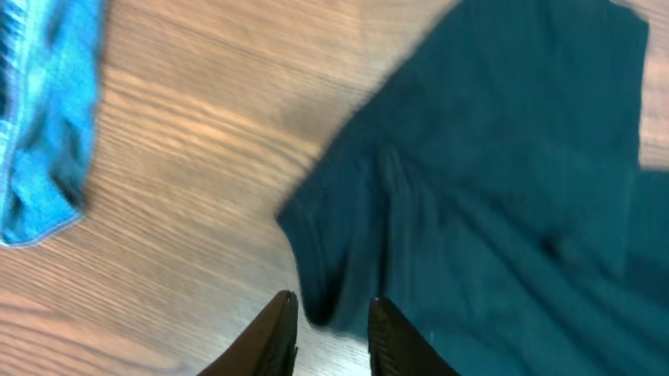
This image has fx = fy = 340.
would 11 inches of forward travel leave the gripper short of the fabric at [49, 43]
Return a boolean.
=> False
What's the left-right separation from the fingertips to the navy garment at [477, 208]? No need to be exact.
=> Right 3 inches
2 inches forward along the gripper axis — would that still leave it short of the navy garment at [477, 208]? Return a boolean.
=> True
Compute the lateral displacement of the fabric at [49, 43] from the center of the fingertips. No need to be exact.
=> Left 6 inches
